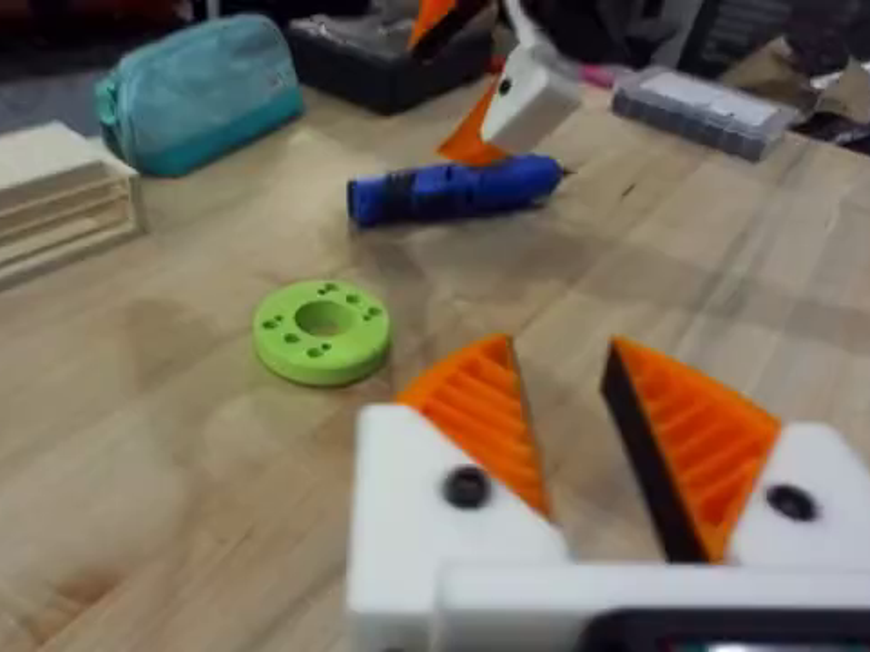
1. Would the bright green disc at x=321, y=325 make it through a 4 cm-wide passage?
No.
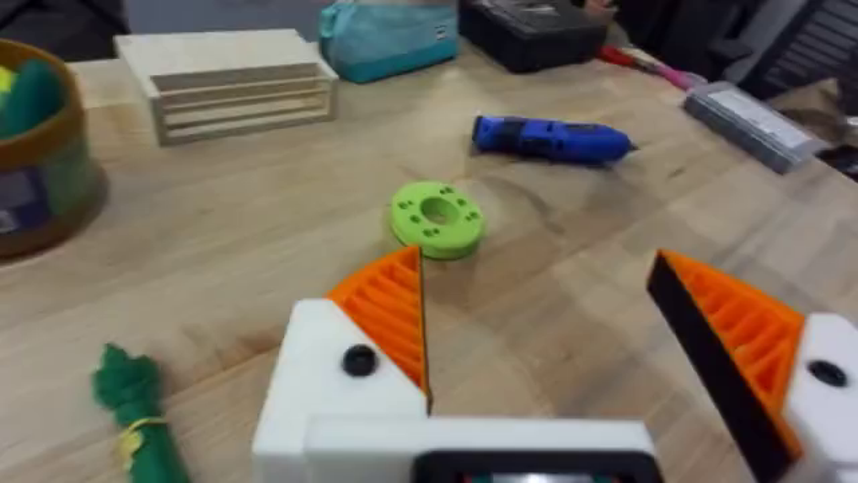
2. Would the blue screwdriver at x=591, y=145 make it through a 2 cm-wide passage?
No.
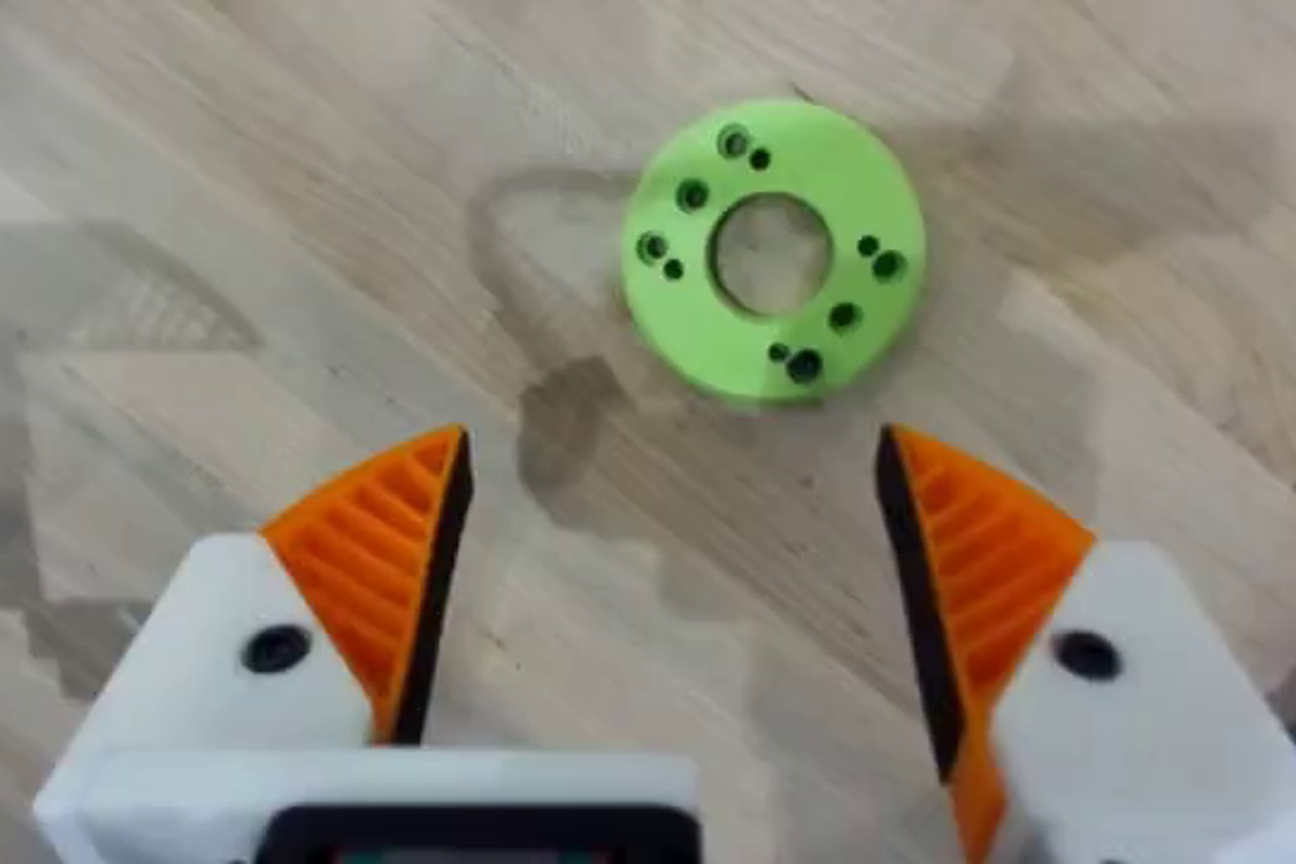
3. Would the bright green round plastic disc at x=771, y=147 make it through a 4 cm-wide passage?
No.
